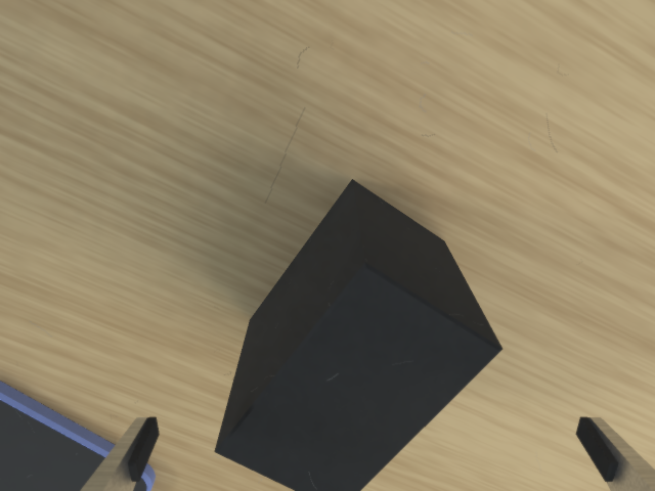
distance camera the box near [353, 350]
~126 millimeters

What is the depth value of the spot at [271, 126]?
~174 millimeters

So how far away from us is the spot at [600, 121] in this picture?
~173 millimeters

The spot at [368, 12] and the spot at [108, 299]: which one is nearer to the camera?
the spot at [368, 12]

Of the spot at [89, 437] and the spot at [454, 54], which has the smaller depth?
the spot at [454, 54]

Is the spot at [409, 186] less than 90 millimeters from the camera? (Y/N)
N

